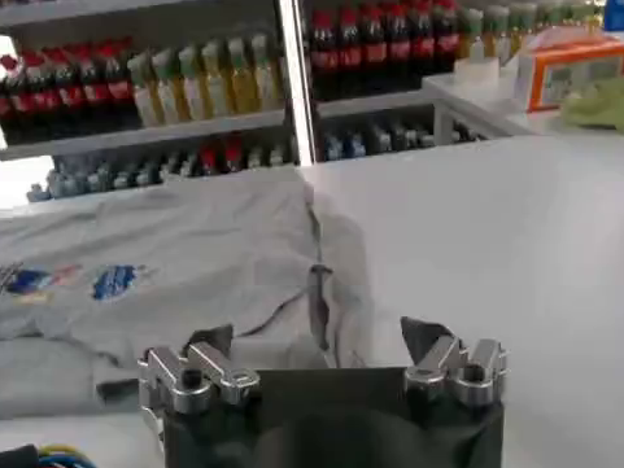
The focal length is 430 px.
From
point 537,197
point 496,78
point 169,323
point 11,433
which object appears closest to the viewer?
point 11,433

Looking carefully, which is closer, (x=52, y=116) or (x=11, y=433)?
(x=11, y=433)

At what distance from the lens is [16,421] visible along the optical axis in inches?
9.85

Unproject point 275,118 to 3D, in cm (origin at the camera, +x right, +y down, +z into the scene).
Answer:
(-10.9, -34.3, 128.4)

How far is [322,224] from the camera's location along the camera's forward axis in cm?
42.7

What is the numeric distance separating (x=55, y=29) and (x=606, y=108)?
161.6cm

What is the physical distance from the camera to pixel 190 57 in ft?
4.063

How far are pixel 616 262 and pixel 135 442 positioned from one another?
35.8 centimetres

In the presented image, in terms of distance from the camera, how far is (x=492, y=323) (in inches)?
11.15

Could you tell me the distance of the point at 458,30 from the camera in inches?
49.07

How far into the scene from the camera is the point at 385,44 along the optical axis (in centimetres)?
124.2

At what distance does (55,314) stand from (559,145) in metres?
0.603

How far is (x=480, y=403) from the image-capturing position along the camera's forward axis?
0.131 m

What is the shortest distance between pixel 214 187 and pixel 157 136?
0.853 meters

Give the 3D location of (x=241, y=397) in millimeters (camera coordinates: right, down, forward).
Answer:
(-22, 51, 132)

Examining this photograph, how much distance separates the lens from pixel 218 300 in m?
0.336

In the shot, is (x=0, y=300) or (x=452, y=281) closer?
(x=452, y=281)

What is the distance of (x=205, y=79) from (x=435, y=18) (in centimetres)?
67.9

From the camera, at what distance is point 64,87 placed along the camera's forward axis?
1237 millimetres

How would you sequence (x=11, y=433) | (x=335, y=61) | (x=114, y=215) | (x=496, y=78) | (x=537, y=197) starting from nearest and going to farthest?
1. (x=11, y=433)
2. (x=537, y=197)
3. (x=114, y=215)
4. (x=496, y=78)
5. (x=335, y=61)

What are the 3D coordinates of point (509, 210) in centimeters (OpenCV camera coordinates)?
(19.2, -2.3, 42.0)

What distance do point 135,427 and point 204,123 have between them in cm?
114.4

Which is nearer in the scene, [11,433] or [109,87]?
[11,433]
